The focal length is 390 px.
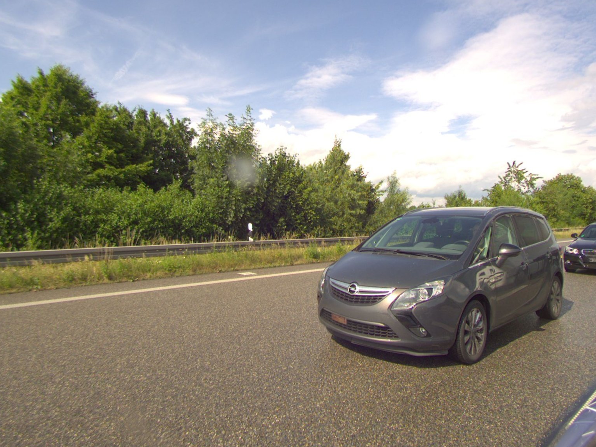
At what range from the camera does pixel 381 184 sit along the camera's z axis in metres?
30.2

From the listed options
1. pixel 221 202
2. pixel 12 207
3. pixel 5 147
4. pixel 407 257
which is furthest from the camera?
pixel 221 202

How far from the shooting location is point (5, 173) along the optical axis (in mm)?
11470

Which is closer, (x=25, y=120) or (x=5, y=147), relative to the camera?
(x=5, y=147)

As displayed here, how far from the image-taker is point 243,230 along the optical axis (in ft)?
52.3

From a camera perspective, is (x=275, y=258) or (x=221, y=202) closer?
(x=275, y=258)

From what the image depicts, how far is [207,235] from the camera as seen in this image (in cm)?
1453

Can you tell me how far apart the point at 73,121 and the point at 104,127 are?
1.73 metres

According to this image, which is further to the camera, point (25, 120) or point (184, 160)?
point (184, 160)

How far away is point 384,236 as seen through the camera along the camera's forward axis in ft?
18.8

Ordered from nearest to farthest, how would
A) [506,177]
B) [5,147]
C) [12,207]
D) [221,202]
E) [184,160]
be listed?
[12,207] < [5,147] < [221,202] < [184,160] < [506,177]

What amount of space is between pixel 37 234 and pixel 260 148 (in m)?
8.60

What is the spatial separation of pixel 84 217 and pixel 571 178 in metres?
65.9

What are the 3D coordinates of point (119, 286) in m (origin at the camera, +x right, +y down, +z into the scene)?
(-3.88, 1.32, 8.32)

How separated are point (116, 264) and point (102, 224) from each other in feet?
9.81

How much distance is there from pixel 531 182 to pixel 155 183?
48216mm

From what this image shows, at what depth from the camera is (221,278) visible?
953cm

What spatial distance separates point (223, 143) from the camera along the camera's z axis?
51.2 feet

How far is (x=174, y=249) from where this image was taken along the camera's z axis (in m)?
10.9

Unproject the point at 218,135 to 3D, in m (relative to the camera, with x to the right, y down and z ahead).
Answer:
(-3.35, -3.55, 16.08)

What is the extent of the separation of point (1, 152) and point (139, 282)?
6950mm

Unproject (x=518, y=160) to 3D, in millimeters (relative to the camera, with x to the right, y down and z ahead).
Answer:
(28640, -7903, 51079)

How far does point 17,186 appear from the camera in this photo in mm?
11429
